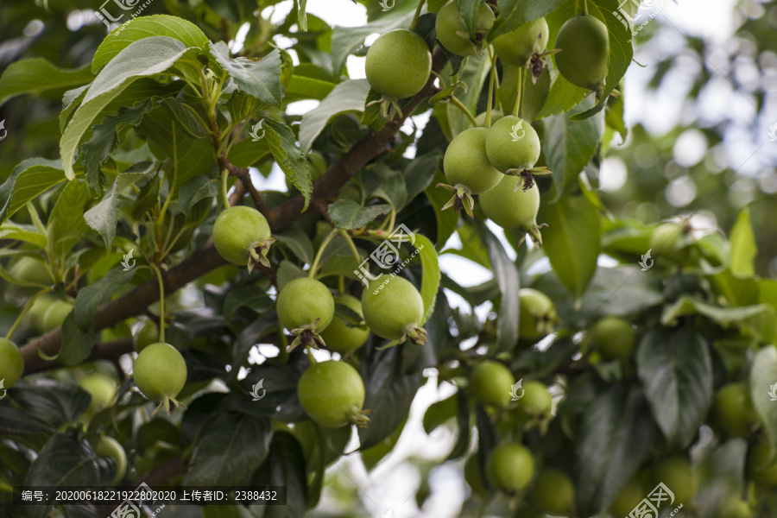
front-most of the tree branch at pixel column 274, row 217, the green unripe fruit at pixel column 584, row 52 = green unripe fruit
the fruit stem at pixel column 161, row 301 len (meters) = 0.034
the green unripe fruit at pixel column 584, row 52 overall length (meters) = 0.031
